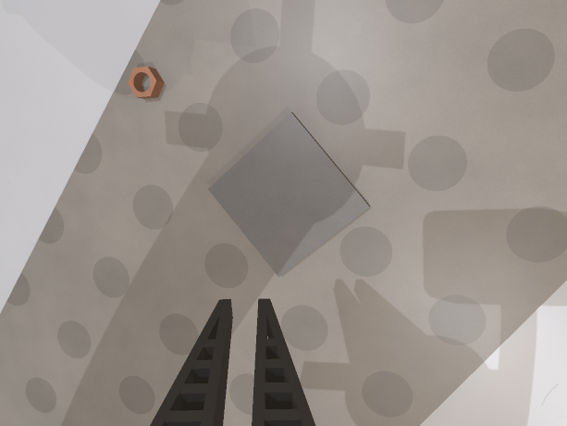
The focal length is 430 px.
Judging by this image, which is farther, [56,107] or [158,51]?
[56,107]

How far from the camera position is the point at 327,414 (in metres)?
0.248

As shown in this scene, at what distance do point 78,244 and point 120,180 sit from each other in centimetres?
5.5

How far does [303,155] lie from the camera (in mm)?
223

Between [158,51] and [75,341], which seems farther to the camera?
[75,341]

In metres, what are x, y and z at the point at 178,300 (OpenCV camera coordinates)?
(-0.065, 0.054, 0.261)

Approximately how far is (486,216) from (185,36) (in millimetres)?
183

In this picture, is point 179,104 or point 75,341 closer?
point 179,104

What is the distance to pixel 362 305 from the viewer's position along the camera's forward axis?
0.232 meters

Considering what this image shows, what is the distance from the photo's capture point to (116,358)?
0.281m

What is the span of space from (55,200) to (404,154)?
21.9cm

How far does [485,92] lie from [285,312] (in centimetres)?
15.3

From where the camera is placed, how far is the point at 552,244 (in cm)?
20.4

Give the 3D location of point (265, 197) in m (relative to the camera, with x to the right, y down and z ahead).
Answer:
(-0.010, -0.008, 0.232)

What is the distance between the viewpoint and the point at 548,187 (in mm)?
201

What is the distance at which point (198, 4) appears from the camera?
228 mm

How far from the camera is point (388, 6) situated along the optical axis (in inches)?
8.07
